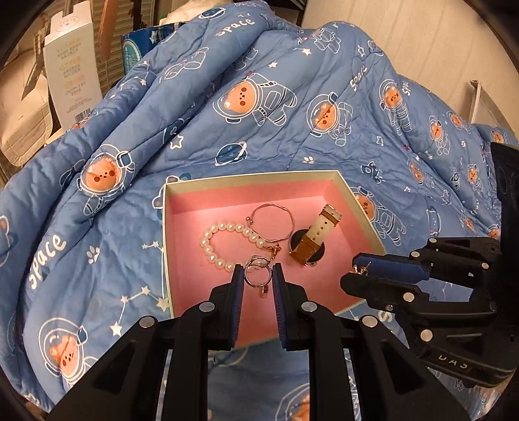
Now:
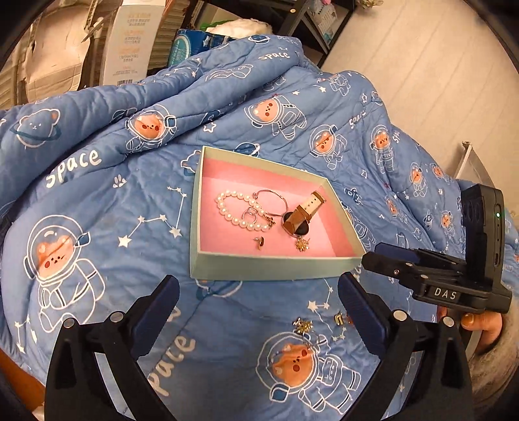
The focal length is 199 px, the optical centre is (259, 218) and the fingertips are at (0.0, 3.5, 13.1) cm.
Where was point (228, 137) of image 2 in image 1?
[203, 146]
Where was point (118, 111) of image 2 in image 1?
[64, 174]
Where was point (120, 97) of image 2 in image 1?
[59, 160]
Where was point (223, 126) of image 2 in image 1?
[192, 134]
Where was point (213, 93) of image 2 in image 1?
[165, 102]
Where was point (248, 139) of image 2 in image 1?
[229, 140]
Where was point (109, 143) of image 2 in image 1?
[66, 218]
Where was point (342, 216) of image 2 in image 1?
[361, 219]
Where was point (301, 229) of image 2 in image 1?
[314, 257]
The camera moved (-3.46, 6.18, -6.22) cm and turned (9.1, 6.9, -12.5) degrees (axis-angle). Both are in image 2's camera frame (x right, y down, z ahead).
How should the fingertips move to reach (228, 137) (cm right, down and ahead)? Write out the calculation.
In image 1: (203, 146)
Lens distortion: small
Without the rotation = (203, 146) rotated by (-9.1, -6.9, 12.5) degrees = (193, 165)
Disparity in x = 193 − 228 = -35 px
Pixels from centre = 193 − 259 = -66 px
Depth = (focal length × move right − pixels from centre × move ahead) ÷ disparity = (199 × (-3.46) − (-66) × (-6.22)) ÷ (-35) = (-688.54 − 410.52) ÷ (-35) = -1099.06 ÷ (-35) = 31.4 cm
Right of the camera ≈ -5.2 cm
Down from the camera ≈ -13.6 cm
From the fingertips = (right, down, depth) − fingertips = (-5.2, -13.6, 31.4) − (0.0, 3.5, 13.1) = (-5.2, -17.1, 18.3) cm
Between the fingers? no
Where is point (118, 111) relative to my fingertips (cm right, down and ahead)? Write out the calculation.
In image 1: (64, 174)
Lens distortion: too large to triangulate
Depth ≈ 17.7 cm
Right of the camera ≈ -17.7 cm
Down from the camera ≈ -13.5 cm
From the fingertips = (right, down, depth) − fingertips = (-17.7, -13.5, 17.7) − (0.0, 3.5, 13.1) = (-17.7, -17.0, 4.6) cm
Between the fingers? no
